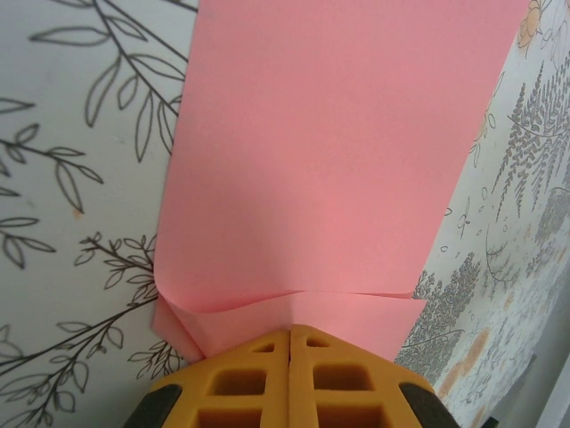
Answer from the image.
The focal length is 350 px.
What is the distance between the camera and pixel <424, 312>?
15.8 cm
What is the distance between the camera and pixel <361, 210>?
9.7 cm
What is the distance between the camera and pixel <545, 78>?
16.5 cm
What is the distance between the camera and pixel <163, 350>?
6.8 cm
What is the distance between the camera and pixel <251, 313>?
8.1 cm
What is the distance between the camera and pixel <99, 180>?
5.1 cm
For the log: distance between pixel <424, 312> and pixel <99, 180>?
15.0 cm
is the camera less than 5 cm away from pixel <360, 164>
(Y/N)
N
